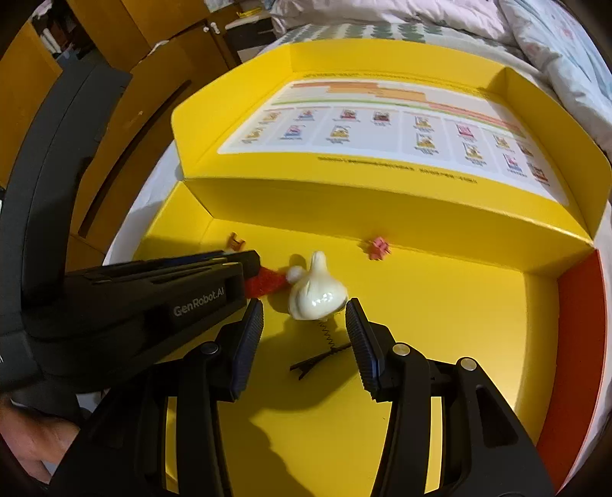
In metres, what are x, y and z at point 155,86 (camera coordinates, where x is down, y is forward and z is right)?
(-0.606, 0.617, -0.557)

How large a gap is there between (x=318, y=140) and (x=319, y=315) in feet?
0.381

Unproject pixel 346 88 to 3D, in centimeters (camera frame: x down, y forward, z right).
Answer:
(-17.0, 21.2, 4.8)

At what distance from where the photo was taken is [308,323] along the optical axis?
145 millimetres

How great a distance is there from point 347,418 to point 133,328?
12.3 centimetres

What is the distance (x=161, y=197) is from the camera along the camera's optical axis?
23.9cm

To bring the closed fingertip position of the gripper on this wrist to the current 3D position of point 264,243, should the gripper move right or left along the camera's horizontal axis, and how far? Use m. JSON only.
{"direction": "left", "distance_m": 0.031}

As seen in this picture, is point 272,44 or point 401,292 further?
point 272,44

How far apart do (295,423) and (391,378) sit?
8.6cm

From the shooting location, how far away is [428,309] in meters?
0.129

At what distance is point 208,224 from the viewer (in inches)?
8.24

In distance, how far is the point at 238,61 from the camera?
1.101 metres

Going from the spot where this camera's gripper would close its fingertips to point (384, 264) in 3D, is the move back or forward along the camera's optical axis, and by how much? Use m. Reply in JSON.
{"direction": "forward", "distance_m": 0.023}

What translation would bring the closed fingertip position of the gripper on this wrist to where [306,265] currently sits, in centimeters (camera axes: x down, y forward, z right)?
(-2.3, 3.7, 0.2)

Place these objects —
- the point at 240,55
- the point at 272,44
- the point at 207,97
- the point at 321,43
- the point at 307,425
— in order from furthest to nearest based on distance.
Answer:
the point at 240,55, the point at 272,44, the point at 321,43, the point at 207,97, the point at 307,425

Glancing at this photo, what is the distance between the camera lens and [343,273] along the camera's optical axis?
0.157 meters

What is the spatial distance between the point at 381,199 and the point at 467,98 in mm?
204

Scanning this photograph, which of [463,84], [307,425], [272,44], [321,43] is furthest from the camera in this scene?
[272,44]

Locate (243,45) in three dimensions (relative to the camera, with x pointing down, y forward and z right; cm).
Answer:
(-114.9, 96.7, -33.5)

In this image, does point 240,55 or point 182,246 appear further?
point 240,55

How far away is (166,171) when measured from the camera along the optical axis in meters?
0.270

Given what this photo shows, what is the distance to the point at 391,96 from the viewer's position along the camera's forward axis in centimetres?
18.7

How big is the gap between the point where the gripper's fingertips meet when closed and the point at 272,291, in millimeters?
37

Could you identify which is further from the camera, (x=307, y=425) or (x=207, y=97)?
(x=207, y=97)

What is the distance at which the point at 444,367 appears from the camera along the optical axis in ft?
0.229

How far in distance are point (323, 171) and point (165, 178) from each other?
230 millimetres

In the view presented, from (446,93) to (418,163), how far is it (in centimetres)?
16.1
